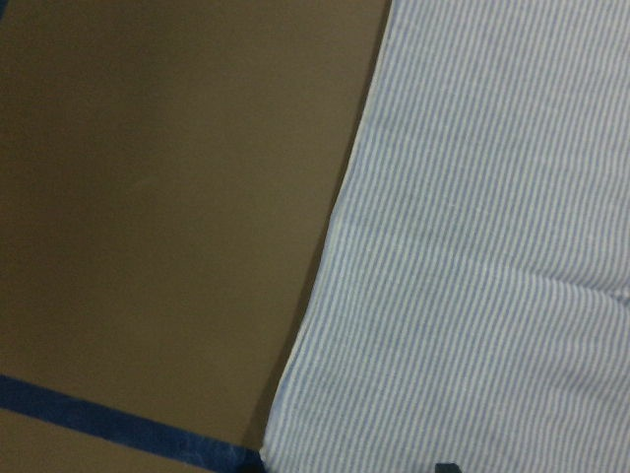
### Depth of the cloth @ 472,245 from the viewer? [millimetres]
About 156mm.

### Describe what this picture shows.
A pale cloth with thin stripes lies on a brown surface that has dark blue strips on it.

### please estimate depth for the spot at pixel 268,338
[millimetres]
About 150mm.

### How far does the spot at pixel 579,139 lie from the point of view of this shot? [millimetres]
About 162mm.

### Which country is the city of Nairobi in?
Kenya

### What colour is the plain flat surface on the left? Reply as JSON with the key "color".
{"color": "brown"}

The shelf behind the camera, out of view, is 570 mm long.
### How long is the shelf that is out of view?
570 mm

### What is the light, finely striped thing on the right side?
A piece of cloth

